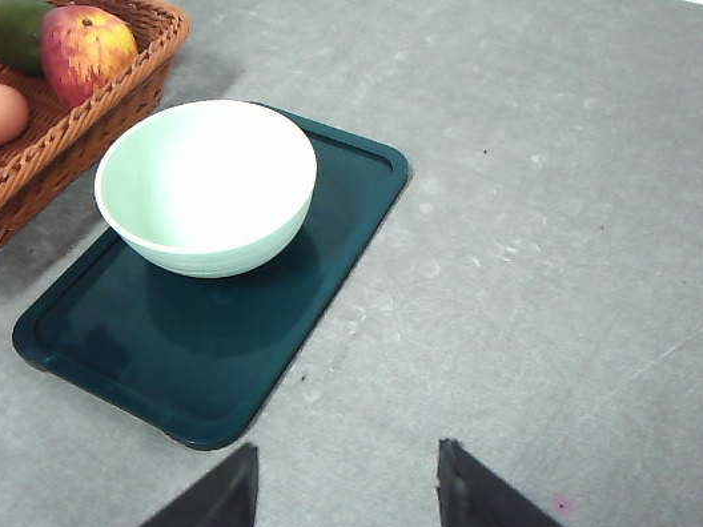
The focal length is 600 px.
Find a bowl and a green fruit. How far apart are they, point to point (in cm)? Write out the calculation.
Bowl: pixel (205, 185), depth: about 42.0 cm
Green fruit: pixel (9, 23), depth: about 46.8 cm
Difference in the image plane: about 21.3 cm
Depth difference = 46.8 - 42.0 = 4.8 cm
Total distance = sqrt(difference in the image plane^2 + depth difference^2) = sqrt(21.3^2 + 4.8^2) = 21.8 cm
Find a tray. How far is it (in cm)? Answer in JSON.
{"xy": [188, 353], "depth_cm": 36.7}
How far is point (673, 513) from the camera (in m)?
0.317
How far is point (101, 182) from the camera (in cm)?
36.5
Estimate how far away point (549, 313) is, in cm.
38.7
